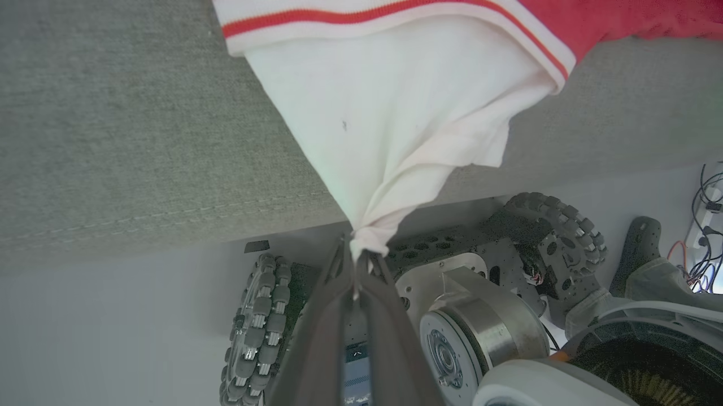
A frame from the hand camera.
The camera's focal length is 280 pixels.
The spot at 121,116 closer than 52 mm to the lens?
No.
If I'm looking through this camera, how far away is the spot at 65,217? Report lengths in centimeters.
12.3 cm.
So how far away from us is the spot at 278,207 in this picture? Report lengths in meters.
0.149 m.
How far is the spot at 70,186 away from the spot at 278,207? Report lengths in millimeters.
91 mm.
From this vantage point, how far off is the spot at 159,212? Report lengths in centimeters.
13.4 cm.
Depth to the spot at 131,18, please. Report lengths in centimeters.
10.0 cm.
